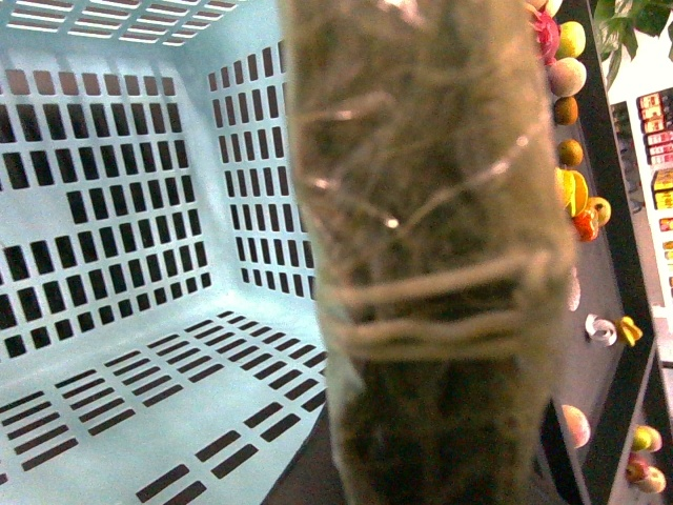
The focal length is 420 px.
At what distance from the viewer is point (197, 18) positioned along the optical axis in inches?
10.25

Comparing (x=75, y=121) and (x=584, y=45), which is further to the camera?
(x=584, y=45)

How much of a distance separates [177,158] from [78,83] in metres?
0.080

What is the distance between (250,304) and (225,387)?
0.341 ft

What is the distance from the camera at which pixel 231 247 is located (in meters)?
0.354

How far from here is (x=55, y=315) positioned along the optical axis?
0.887 ft

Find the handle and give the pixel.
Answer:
(421, 264)

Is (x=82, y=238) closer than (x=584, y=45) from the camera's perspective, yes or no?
Yes

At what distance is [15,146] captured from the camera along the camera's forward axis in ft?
0.818

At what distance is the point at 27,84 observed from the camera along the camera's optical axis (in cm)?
24.7

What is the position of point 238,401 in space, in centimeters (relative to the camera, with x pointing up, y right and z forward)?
(-8.3, -5.7, 24.4)

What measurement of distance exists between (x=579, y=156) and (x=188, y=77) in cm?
102.8

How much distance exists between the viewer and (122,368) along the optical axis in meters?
0.278

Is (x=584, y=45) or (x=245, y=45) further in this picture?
(x=584, y=45)

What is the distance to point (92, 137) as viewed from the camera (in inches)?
11.02

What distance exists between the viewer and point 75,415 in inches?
9.31

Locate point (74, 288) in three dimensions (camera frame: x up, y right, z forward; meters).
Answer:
(-0.020, -0.175, 0.278)

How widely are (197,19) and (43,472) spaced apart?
265mm
